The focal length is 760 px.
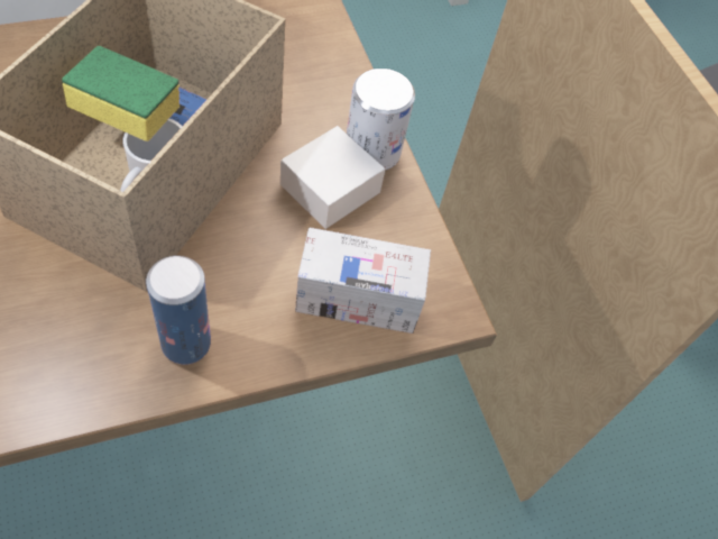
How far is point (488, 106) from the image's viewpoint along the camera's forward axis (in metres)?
1.476

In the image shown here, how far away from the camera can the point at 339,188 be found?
0.886 m

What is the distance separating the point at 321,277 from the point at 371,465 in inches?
40.85

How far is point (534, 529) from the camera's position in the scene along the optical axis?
168.8 centimetres

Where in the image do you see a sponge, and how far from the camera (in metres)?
[121, 92], 0.804 metres

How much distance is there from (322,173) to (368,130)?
0.076 m

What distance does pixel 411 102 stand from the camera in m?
0.890

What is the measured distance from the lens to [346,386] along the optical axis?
1.821 metres

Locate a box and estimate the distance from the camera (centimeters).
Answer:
[362,281], 78.8 centimeters

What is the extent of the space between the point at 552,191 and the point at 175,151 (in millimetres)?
769

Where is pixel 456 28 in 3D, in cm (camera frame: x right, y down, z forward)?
(32.9, -81.6, 258.3)

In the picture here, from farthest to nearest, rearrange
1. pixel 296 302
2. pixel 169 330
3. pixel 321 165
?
pixel 321 165 → pixel 296 302 → pixel 169 330

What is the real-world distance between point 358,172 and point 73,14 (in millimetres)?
363

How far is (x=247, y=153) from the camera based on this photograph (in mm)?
928

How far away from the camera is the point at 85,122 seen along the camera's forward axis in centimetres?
92.7

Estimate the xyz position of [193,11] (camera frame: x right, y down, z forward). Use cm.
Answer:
(-19.9, -31.0, 90.5)

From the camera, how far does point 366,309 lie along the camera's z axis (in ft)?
2.677

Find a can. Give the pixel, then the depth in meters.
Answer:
(180, 309), 0.693 meters

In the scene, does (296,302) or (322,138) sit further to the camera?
(322,138)

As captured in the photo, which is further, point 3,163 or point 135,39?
point 135,39
